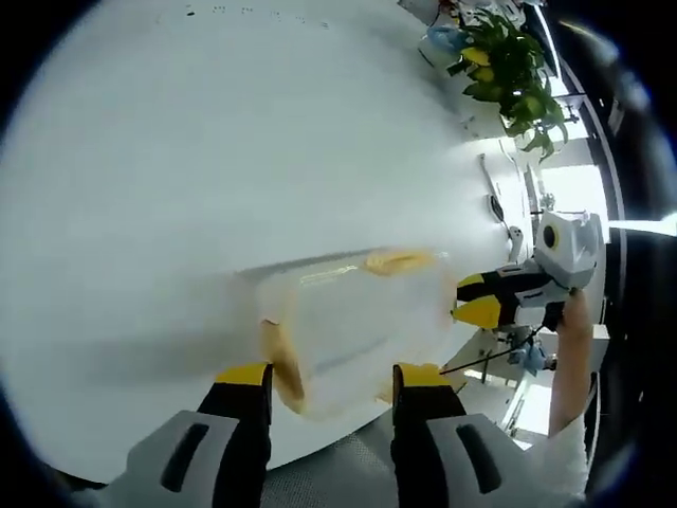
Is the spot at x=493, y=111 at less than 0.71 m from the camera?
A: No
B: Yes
B
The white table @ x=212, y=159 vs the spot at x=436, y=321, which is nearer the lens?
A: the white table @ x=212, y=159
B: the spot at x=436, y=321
A
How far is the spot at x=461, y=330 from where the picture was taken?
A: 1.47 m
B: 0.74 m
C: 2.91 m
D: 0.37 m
D
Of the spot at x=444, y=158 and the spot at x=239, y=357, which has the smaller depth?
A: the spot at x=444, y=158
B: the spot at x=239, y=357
B
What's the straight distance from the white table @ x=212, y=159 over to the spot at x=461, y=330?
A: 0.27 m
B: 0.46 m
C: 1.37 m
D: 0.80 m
B
